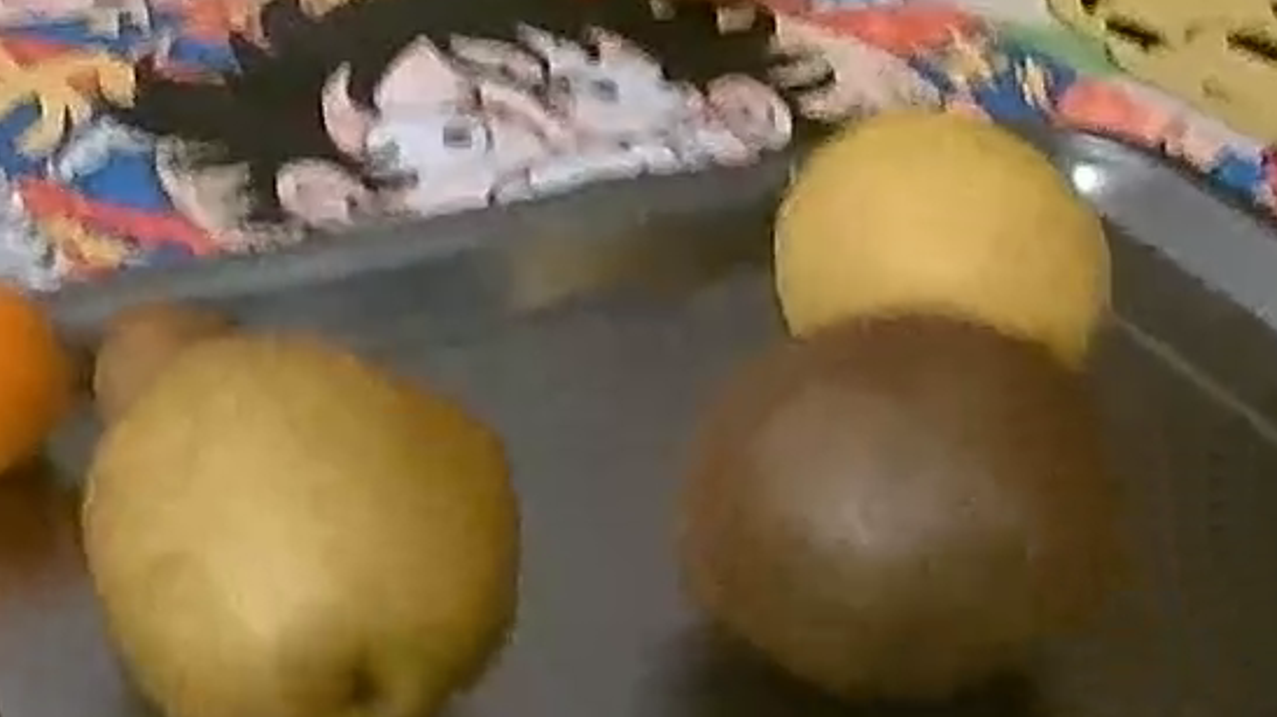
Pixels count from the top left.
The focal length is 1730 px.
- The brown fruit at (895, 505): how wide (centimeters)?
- roughly 6.1 cm
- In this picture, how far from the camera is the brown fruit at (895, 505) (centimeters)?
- roughly 22.4 cm
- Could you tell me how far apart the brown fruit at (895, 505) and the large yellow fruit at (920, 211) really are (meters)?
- roughly 0.074 m
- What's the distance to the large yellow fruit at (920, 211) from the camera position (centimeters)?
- roughly 27.6 cm
